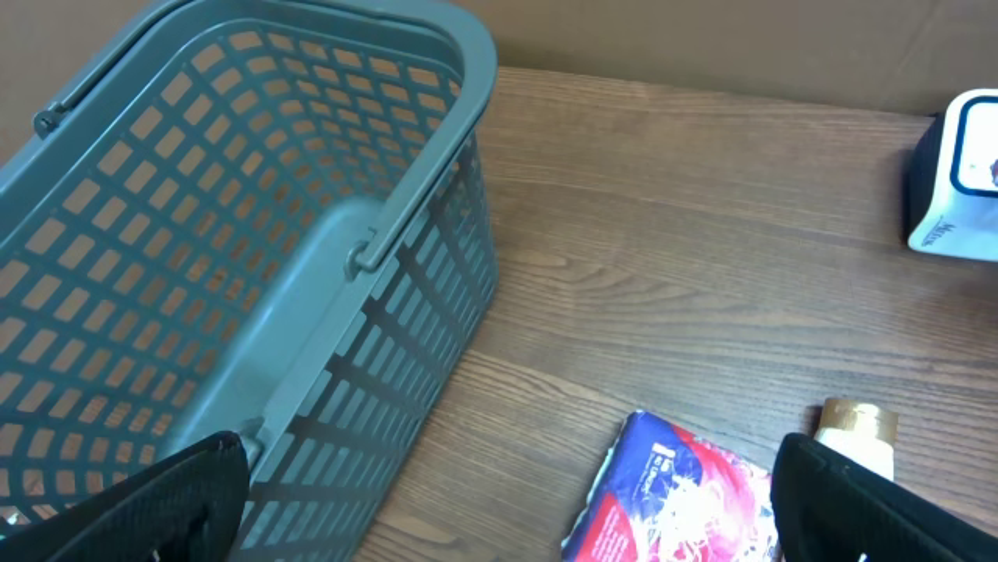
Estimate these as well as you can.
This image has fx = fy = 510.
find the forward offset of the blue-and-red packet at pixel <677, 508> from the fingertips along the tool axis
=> about 18.6cm
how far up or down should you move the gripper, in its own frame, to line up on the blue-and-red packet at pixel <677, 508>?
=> 23.5cm down
